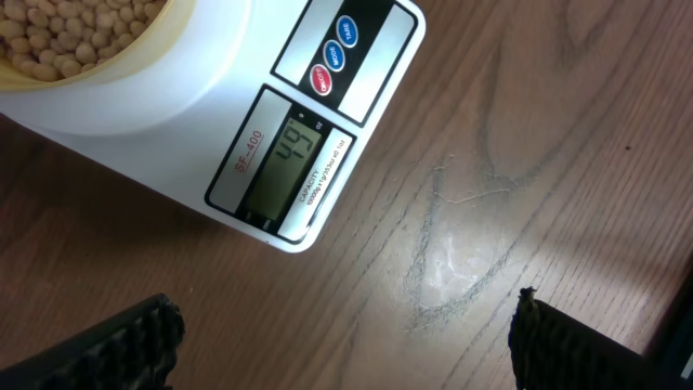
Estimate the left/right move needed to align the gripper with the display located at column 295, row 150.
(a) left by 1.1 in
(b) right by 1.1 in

a

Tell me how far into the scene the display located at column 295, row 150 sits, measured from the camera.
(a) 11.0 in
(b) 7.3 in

b

